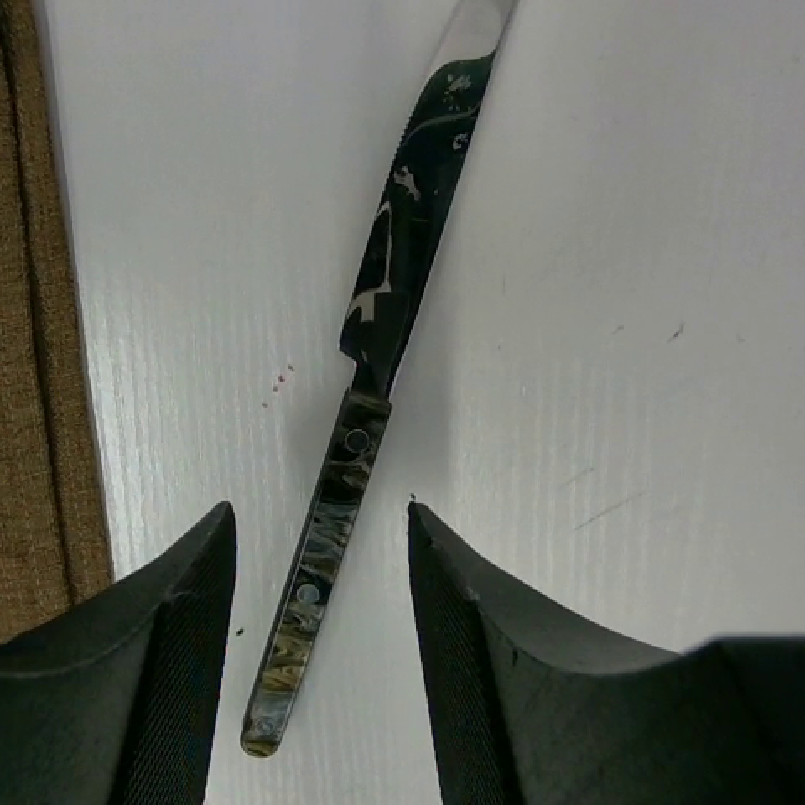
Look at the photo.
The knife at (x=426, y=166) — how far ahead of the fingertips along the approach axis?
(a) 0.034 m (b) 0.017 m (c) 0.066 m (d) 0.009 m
c
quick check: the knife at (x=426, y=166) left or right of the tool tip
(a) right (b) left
a
